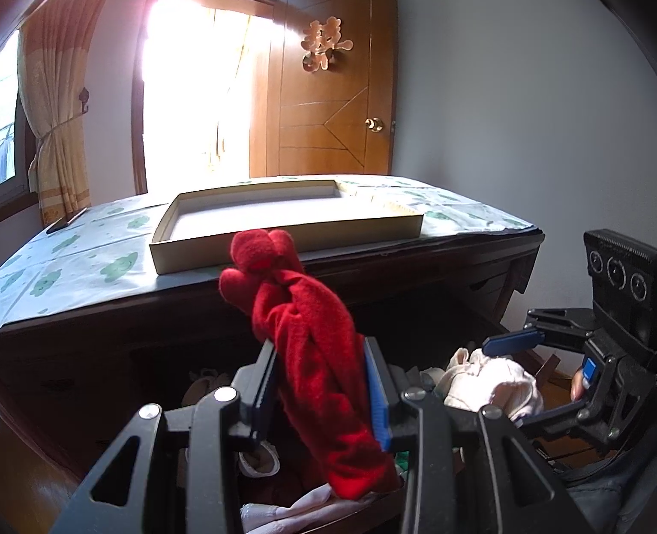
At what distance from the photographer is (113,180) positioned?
0.822 meters

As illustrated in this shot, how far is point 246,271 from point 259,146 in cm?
154.4

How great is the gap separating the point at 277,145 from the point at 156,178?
5.629 feet

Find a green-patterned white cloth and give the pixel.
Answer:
(72, 260)

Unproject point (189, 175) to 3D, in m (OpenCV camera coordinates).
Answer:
(-1.506, -1.013, 2.434)

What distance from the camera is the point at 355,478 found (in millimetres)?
78

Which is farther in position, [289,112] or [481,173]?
[289,112]

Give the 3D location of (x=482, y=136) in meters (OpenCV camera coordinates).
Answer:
(0.549, -0.468, 0.728)

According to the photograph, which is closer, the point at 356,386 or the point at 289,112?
the point at 356,386

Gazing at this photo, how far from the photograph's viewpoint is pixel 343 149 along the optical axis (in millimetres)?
1112

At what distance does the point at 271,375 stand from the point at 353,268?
14.9 centimetres

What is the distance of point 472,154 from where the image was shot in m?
0.782

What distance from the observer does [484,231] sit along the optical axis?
34.4 centimetres

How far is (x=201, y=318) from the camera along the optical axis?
0.188m

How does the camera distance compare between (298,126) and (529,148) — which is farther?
(298,126)

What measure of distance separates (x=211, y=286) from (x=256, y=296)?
0.083 m

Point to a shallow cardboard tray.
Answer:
(282, 226)

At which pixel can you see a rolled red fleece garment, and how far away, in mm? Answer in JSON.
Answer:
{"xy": [312, 341], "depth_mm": 102}

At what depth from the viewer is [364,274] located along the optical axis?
0.785 ft

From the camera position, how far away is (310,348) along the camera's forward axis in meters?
0.099
